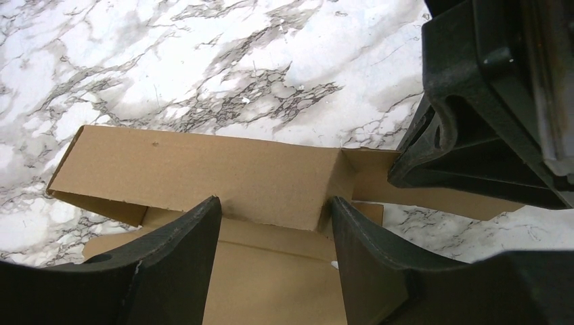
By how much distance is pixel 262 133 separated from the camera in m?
0.270

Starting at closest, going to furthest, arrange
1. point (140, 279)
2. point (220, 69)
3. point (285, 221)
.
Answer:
point (140, 279) → point (285, 221) → point (220, 69)

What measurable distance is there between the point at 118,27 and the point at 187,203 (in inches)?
12.37

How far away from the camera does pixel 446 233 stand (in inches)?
8.44

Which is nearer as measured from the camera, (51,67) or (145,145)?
(145,145)

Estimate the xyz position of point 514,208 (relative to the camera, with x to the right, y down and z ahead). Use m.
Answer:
(0.144, 0.027, 0.186)

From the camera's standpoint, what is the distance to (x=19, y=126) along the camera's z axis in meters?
0.341

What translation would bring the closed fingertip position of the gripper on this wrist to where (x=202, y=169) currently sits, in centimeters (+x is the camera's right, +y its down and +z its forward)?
(-4.0, -1.7, 1.1)

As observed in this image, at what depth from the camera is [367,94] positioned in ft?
0.850

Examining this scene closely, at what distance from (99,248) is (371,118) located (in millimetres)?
274

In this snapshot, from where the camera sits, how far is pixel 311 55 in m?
0.283

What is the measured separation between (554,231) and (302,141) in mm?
193

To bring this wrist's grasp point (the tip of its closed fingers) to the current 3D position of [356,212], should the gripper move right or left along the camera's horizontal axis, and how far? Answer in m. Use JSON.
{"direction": "right", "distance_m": 0.034}

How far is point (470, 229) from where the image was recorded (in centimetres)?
21.2

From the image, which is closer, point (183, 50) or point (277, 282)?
point (277, 282)

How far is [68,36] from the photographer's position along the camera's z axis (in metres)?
0.368

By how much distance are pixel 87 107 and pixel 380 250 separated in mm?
363

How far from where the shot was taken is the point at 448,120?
0.248 feet

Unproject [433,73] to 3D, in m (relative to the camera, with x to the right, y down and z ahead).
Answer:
(0.032, -0.020, 0.064)

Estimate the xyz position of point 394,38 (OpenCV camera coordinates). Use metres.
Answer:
(0.097, -0.117, 0.269)

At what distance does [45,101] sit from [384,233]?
1.366ft

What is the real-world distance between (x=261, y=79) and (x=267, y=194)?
0.562 feet

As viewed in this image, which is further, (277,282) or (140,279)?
(277,282)

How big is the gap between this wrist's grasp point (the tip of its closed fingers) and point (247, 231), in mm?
102

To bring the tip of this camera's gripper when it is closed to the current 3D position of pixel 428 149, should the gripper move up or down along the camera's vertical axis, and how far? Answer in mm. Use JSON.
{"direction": "up", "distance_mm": 25}

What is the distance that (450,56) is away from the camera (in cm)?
6.2

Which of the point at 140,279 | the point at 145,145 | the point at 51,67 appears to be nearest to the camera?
the point at 140,279
